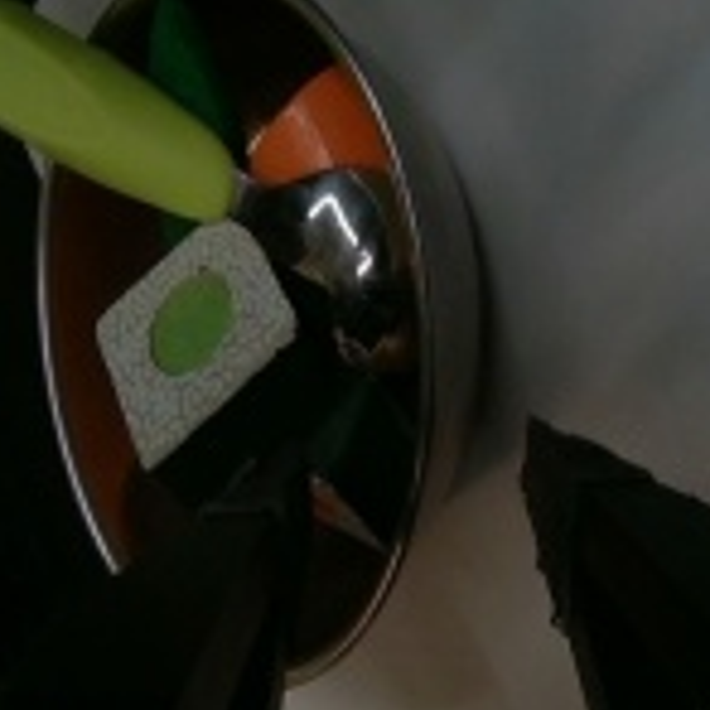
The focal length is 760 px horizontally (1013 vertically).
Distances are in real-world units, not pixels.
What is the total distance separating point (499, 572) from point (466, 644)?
1.8 cm

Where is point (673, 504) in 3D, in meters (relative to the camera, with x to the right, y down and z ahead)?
(0.045, 0.016, 0.104)

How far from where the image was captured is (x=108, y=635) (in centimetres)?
8.4

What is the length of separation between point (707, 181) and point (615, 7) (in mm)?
32

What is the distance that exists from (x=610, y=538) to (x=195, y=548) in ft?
0.19

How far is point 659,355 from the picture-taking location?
149 mm

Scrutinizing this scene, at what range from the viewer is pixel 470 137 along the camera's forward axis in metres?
0.17

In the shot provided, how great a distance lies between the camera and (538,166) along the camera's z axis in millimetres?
161

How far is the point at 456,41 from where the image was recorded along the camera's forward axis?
0.554ft

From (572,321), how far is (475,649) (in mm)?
64

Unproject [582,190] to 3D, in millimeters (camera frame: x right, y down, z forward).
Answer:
(47, -25, 156)

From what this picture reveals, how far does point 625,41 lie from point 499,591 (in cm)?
9.4

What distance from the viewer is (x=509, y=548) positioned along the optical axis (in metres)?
0.17

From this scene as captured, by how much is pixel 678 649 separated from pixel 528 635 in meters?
0.09

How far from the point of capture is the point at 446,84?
17.1 cm

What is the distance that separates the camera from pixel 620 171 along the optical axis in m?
0.15

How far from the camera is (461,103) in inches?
6.68

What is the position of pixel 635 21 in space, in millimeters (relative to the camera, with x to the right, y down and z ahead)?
(55, -49, 147)
